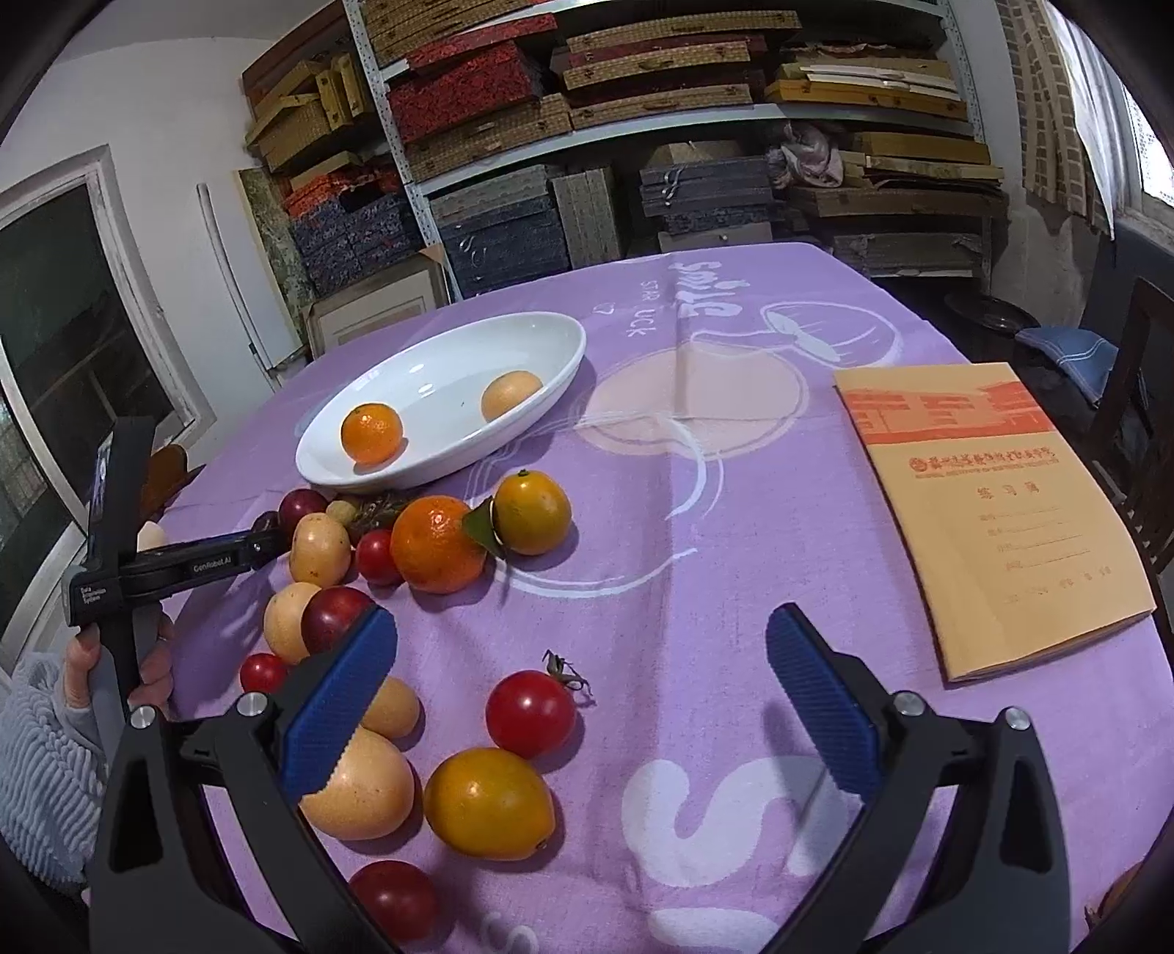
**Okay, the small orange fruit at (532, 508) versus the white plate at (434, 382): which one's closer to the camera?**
The small orange fruit

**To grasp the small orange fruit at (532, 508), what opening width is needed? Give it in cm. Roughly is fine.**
About 4 cm

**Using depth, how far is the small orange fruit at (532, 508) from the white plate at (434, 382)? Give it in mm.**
About 275 mm

